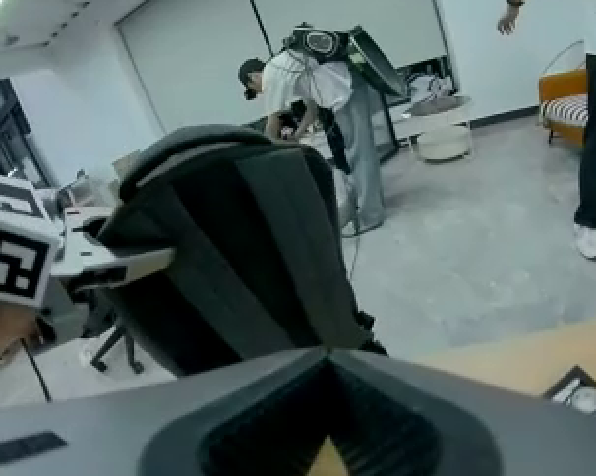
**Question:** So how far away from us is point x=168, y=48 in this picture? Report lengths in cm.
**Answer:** Approximately 284.6 centimeters.

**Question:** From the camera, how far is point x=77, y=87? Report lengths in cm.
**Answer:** That's 317.5 centimeters.

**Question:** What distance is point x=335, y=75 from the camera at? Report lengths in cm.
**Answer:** Depth: 136.7 centimeters.

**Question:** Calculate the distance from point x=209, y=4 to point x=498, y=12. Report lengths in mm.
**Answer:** About 2834 millimeters.

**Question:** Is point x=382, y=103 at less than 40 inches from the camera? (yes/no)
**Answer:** No.

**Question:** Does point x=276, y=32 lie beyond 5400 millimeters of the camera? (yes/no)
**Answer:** No.

